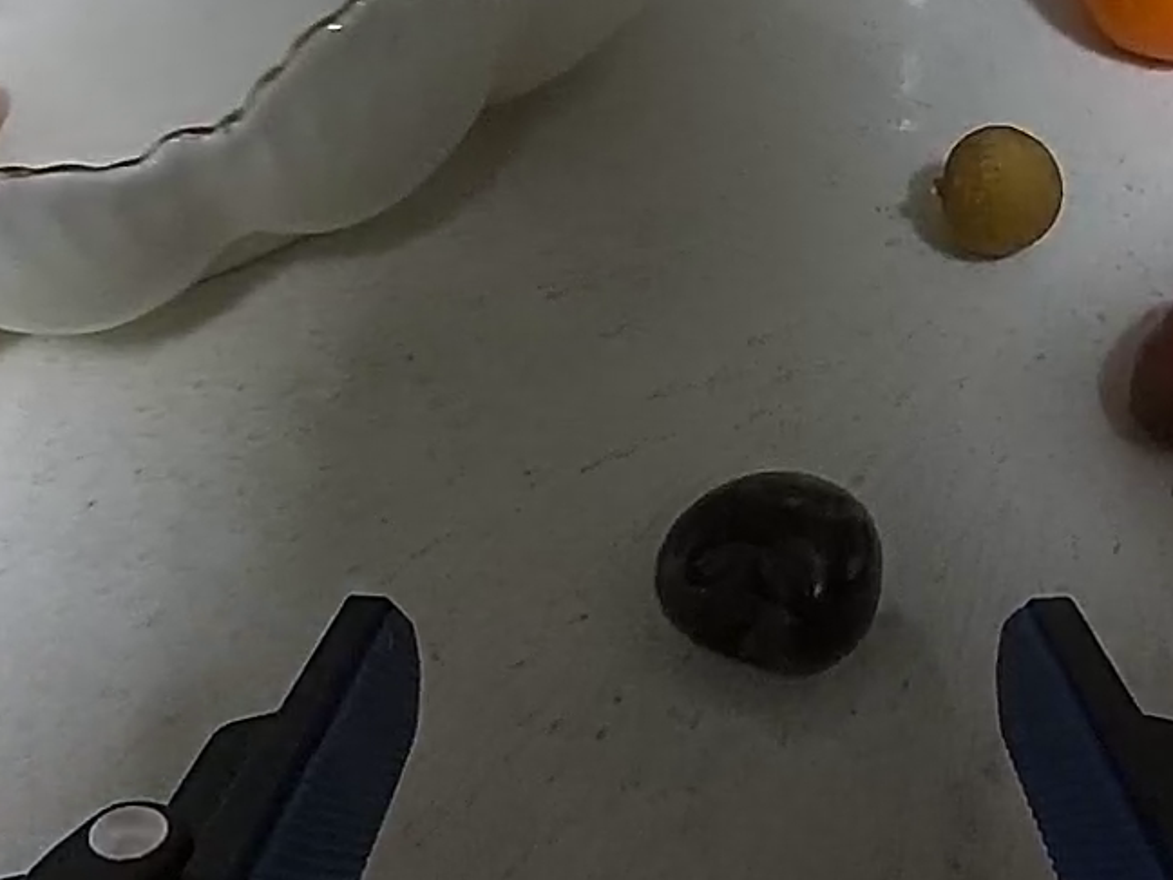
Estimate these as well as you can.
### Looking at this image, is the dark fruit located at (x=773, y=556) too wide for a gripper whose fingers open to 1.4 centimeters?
yes

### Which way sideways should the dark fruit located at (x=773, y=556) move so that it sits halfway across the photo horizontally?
left

